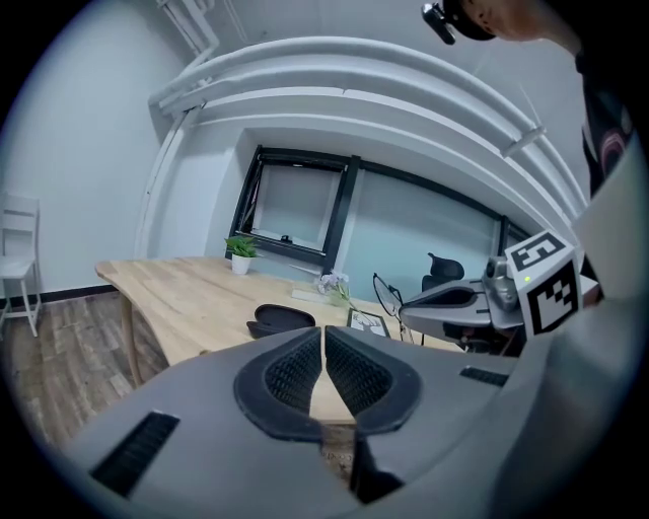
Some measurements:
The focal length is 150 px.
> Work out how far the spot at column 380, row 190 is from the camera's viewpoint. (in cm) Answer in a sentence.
From the lens, the spot at column 380, row 190 is about 119.9 centimeters away.
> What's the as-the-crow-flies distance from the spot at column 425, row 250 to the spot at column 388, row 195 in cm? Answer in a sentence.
A string stretched from the spot at column 425, row 250 to the spot at column 388, row 195 would measure 57.4 centimeters.
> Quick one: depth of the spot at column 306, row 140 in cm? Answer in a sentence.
The distance between the lens and the spot at column 306, row 140 is 106.1 centimeters.
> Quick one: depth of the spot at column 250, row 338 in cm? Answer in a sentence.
The camera sees the spot at column 250, row 338 at a depth of 31.5 centimeters.
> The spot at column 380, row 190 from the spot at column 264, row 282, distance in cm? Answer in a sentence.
A string stretched from the spot at column 380, row 190 to the spot at column 264, row 282 would measure 115.0 centimeters.
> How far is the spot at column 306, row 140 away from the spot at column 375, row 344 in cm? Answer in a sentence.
As the crow flies, the spot at column 306, row 140 to the spot at column 375, row 344 is 140.2 centimeters.
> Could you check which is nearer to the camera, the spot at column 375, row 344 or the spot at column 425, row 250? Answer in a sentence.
Comparing how far the spot at column 375, row 344 and the spot at column 425, row 250 are from the camera, the nearer is the spot at column 375, row 344.
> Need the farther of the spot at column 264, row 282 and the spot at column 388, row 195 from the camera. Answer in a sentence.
As for the spot at column 264, row 282 and the spot at column 388, row 195, the farther away is the spot at column 388, row 195.
